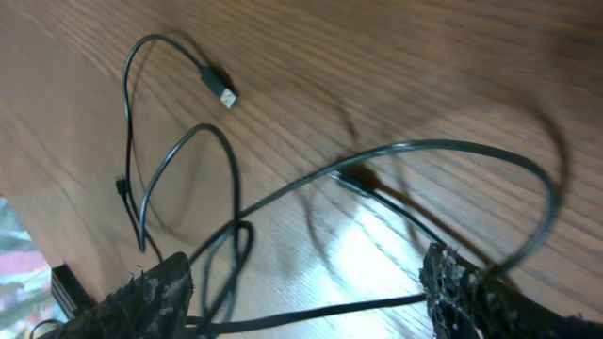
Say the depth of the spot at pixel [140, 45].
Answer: 32.4 cm
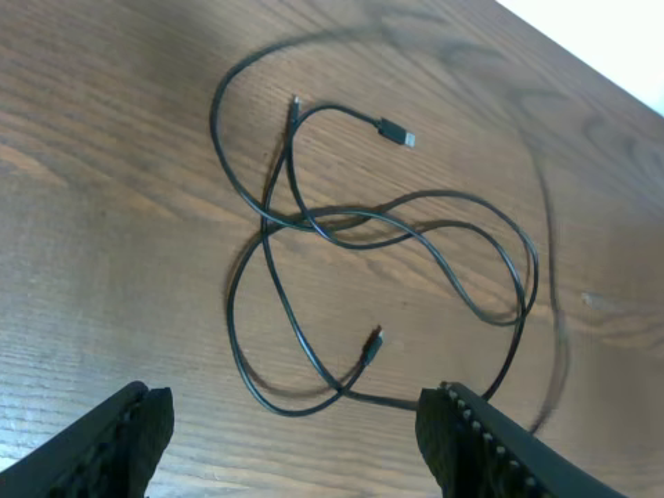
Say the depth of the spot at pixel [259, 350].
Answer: 34.0 cm
